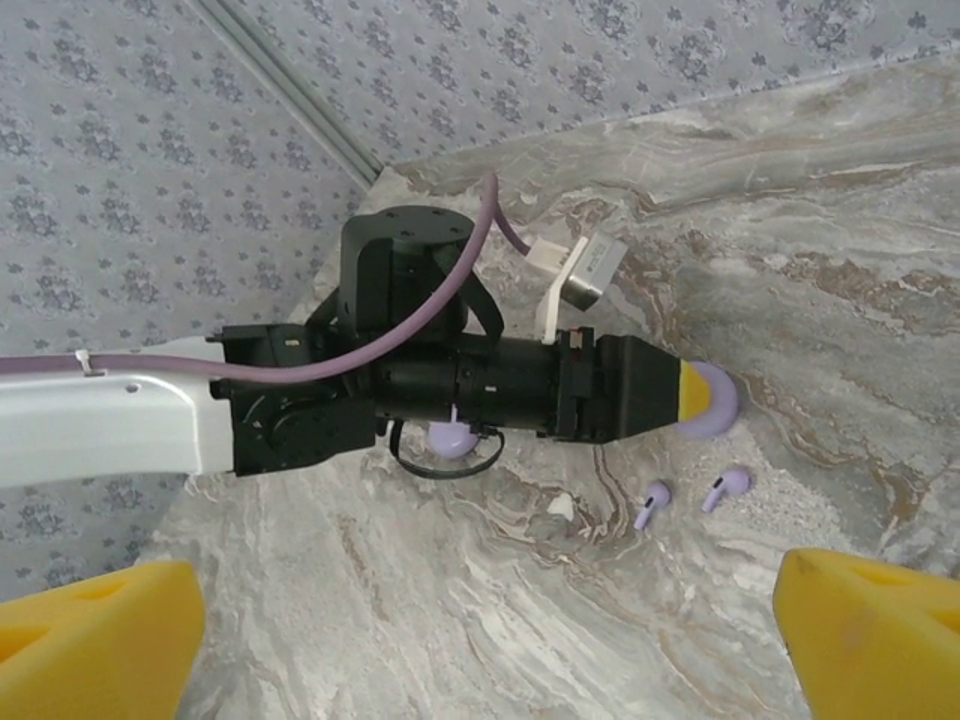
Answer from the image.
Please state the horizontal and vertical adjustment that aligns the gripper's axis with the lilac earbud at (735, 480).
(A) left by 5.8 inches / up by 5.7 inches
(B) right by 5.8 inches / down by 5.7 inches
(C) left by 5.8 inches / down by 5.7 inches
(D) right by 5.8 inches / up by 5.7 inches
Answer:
(B) right by 5.8 inches / down by 5.7 inches
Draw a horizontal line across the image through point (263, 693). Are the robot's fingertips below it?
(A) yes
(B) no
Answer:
(B) no
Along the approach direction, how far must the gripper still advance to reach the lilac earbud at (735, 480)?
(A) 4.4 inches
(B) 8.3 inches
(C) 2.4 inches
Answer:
(B) 8.3 inches
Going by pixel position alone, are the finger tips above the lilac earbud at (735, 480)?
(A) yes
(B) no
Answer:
(B) no
